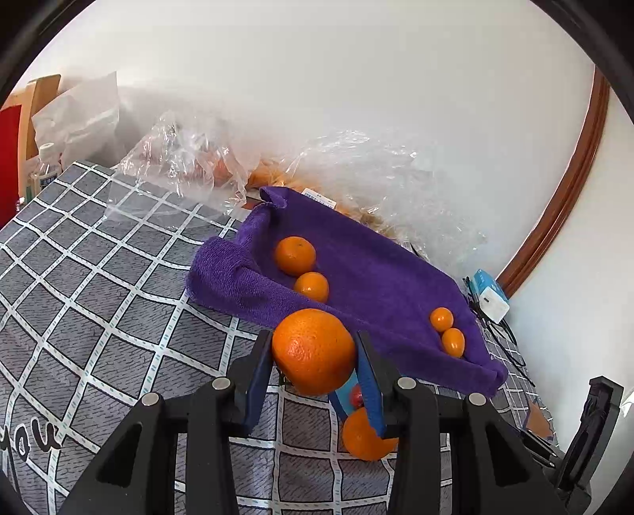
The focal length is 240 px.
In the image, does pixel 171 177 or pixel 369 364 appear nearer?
pixel 369 364

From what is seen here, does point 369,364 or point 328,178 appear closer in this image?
point 369,364

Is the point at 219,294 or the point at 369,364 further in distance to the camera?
the point at 219,294

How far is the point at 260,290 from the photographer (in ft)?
0.55

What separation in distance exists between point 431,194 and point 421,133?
13.0 centimetres

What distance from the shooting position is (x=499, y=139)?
374mm

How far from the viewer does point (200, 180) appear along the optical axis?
9.99 inches

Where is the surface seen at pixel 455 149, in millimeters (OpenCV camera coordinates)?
(304, -270, 404)

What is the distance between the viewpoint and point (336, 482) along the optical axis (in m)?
0.11

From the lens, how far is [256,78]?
33.0cm

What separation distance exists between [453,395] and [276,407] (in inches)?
8.11

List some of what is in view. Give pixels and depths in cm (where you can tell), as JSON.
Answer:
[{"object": "purple towel-lined tray", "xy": [376, 269], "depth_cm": 33.9}, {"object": "bottle", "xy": [43, 166]}]

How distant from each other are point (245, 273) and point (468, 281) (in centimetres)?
59.3

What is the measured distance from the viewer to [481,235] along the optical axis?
39.8 centimetres

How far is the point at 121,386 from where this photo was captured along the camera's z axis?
3.81 inches

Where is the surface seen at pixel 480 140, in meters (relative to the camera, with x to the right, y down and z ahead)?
(0.370, -0.299, 0.384)

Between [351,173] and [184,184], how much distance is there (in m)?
0.28

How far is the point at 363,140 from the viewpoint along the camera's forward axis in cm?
34.9
